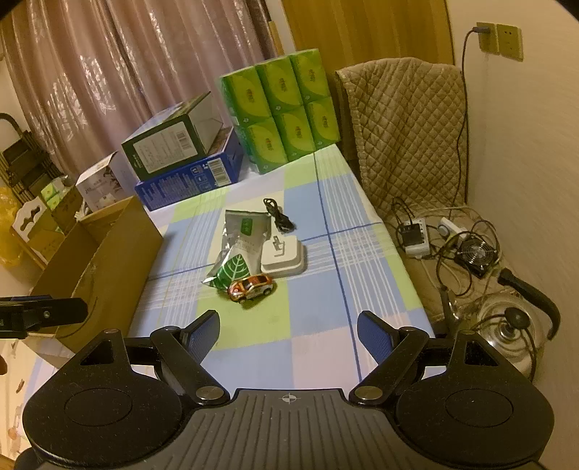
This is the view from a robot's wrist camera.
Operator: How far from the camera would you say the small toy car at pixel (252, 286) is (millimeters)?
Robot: 370 mm
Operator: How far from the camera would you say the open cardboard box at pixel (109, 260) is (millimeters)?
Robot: 390 mm
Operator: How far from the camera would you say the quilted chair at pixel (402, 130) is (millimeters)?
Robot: 697 mm
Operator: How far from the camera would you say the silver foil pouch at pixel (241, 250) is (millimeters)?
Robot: 417 mm
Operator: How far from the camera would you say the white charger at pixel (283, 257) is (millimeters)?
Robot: 396 mm
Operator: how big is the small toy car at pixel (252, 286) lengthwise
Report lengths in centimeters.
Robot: 6.8 cm
